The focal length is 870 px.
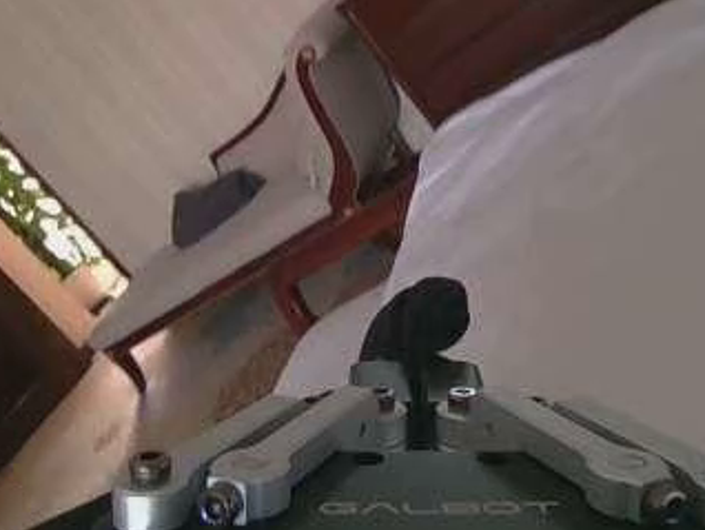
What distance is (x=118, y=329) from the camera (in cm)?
398.8

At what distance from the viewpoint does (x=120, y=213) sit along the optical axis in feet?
14.899

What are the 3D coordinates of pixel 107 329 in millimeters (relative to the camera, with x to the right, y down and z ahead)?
(-1121, 289, 4039)

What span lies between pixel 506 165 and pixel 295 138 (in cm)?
223.3

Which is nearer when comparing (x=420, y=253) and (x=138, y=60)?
(x=420, y=253)

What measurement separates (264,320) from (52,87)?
1648 mm

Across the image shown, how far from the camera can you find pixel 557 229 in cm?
108.5

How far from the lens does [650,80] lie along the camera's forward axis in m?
1.251

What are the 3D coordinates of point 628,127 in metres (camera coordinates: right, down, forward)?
(0.382, -0.190, 1.179)

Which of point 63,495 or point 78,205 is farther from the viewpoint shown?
point 78,205

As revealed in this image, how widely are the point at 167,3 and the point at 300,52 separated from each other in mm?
1157

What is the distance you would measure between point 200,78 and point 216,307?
115.0 centimetres

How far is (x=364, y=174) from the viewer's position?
10.732ft

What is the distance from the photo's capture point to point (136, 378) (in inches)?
164.05

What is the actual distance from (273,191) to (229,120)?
0.536 metres

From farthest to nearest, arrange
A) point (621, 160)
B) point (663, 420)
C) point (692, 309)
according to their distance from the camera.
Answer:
1. point (621, 160)
2. point (692, 309)
3. point (663, 420)

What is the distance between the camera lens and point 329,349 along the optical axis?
1.796m

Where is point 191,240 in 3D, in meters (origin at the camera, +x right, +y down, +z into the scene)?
(-0.740, -0.118, 4.029)

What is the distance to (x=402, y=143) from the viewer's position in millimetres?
3931

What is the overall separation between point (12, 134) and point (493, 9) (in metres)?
2.680

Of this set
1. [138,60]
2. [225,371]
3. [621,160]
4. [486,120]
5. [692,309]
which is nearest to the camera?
[692,309]

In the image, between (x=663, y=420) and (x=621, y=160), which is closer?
(x=663, y=420)

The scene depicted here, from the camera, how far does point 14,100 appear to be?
4.341 m
